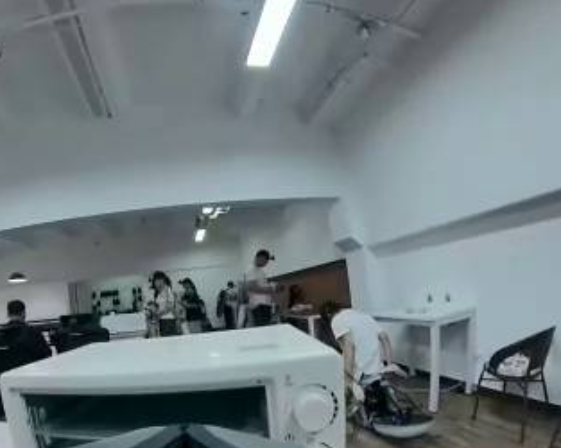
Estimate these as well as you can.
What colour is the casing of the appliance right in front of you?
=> White.
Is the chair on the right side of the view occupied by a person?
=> No, nobody is sitting there.
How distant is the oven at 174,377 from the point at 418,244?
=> About 10.0 feet apart.
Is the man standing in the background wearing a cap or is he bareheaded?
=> He is wearing a cap.
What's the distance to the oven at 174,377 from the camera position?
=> About 0.7 feet.
